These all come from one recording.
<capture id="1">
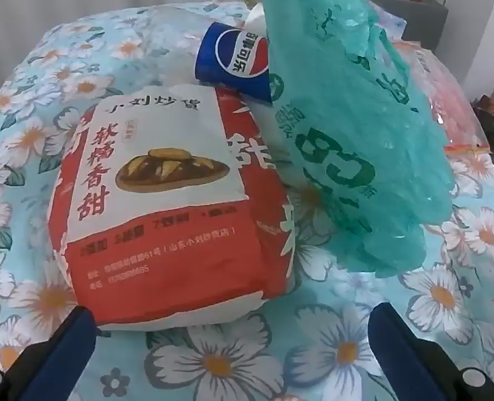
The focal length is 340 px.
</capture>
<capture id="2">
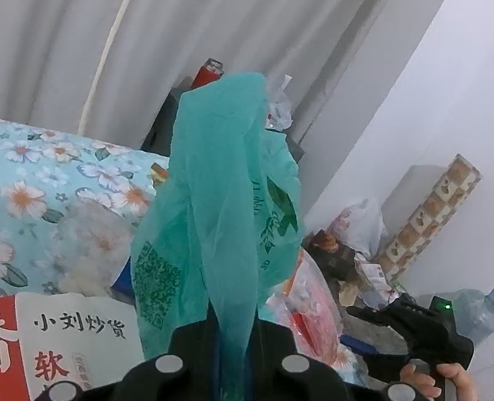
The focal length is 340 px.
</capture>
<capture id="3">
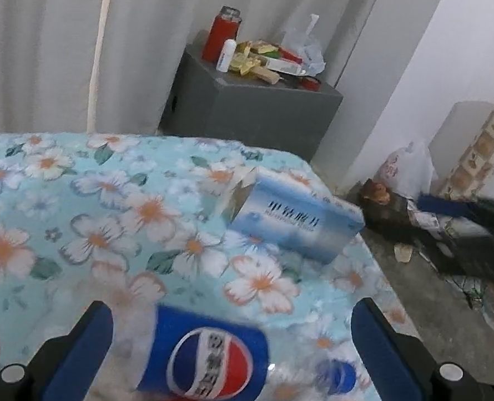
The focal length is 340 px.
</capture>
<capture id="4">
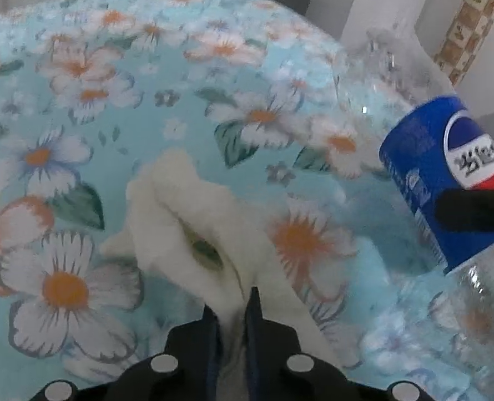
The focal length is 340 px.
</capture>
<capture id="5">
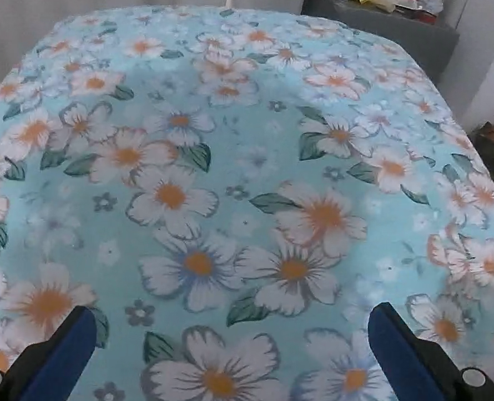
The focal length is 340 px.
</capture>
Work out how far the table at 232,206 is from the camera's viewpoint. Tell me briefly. 24.8 centimeters or so.
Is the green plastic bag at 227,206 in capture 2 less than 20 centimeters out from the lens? Yes
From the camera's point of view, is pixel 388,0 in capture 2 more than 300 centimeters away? No
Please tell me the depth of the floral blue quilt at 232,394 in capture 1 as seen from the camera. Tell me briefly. 15.7 centimeters.
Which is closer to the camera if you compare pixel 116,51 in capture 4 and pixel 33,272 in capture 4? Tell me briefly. Pixel 33,272 in capture 4, I think.
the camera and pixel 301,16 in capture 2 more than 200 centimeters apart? No
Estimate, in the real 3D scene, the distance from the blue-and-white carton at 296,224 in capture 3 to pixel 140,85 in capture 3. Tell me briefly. Approximately 88.9 centimeters.
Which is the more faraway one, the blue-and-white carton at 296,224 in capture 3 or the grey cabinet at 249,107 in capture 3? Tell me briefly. The grey cabinet is further away.
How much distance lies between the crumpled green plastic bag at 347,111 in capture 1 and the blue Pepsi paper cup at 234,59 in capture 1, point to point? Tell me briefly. It's about 17.5 centimeters.
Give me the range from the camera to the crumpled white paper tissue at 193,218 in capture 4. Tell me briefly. Roughly 12.7 centimeters.
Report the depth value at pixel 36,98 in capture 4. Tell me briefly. Maybe 20.9 centimeters.
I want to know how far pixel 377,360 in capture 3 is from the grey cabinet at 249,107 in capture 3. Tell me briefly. It's about 98.6 centimeters.
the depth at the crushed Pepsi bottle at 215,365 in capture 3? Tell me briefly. 18.5 centimeters from the camera.
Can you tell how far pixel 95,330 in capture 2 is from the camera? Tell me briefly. The camera is 23.8 centimeters from pixel 95,330 in capture 2.
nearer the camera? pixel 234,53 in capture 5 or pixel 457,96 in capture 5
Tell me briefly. Pixel 234,53 in capture 5 is closest.
